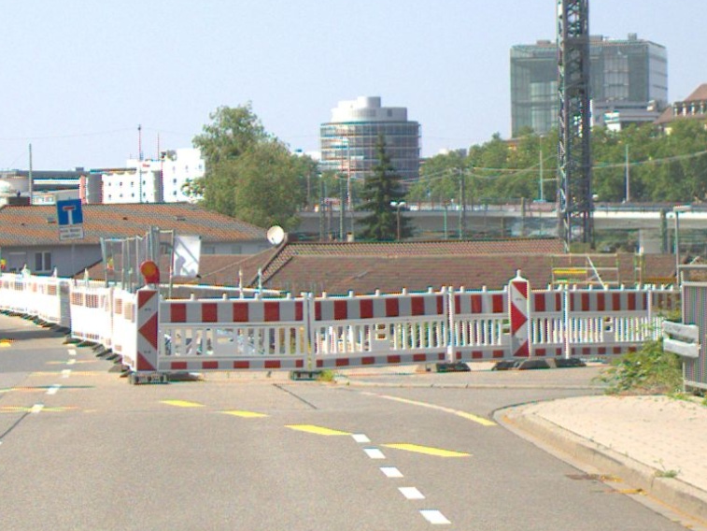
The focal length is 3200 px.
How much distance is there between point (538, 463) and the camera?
78.8 ft

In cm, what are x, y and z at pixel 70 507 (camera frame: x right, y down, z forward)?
(-180, 153, 2029)

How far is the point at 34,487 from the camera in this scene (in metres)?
22.0

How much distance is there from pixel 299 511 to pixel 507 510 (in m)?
1.30

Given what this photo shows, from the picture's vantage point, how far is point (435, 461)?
24.5 meters

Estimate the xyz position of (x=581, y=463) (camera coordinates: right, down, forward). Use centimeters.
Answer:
(171, 147, 2415)

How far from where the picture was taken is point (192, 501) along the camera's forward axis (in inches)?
806

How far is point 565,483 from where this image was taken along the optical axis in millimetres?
22043

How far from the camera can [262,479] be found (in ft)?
74.6

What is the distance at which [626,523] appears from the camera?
1880 cm

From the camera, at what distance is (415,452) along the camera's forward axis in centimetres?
2511

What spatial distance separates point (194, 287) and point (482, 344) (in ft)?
21.6

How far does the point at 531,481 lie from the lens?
2226 centimetres

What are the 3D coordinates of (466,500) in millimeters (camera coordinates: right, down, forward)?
(725, 1501, 20577)

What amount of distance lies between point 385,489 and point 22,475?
10.1ft
